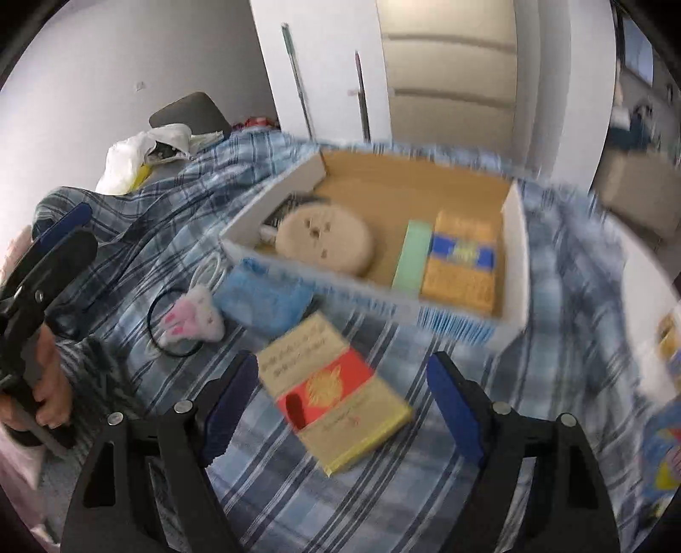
Along the camera's viewing axis, the point at 159,119 is 768 millimeters out.
From the viewpoint of this photo, the point at 513,194 is 206 millimeters away.
Going straight from the point at 159,119 to the point at 297,104 covers 992 millimeters.
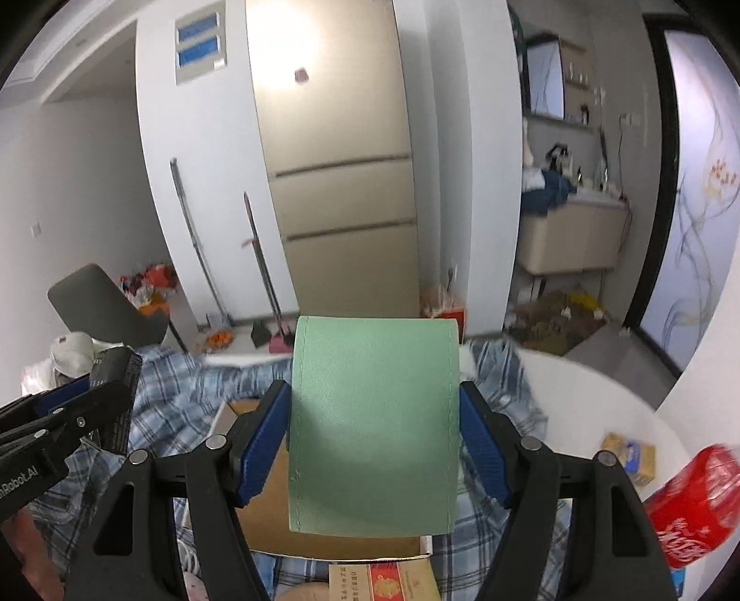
Along the camera's viewing axis, the point at 580,142 is 1271 millimeters out.
From the viewpoint of this photo, the point at 247,131 is 1214 millimeters away.
Going straight from the point at 489,538 to the point at 198,407 covers 406 millimeters.
